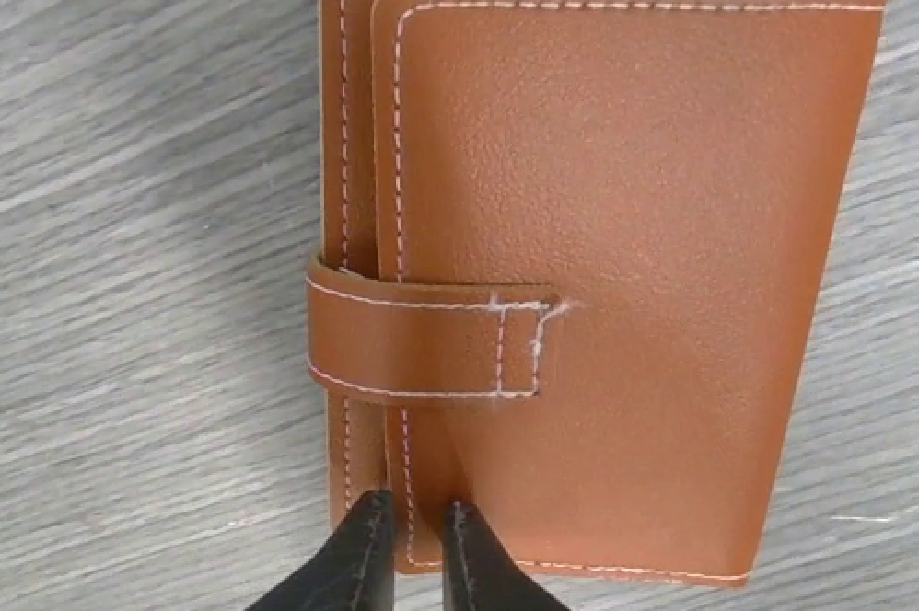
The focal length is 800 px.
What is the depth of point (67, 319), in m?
0.148
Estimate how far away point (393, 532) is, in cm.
13.4
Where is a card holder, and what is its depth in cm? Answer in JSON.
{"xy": [588, 133], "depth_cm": 11.5}
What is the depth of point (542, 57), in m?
0.110
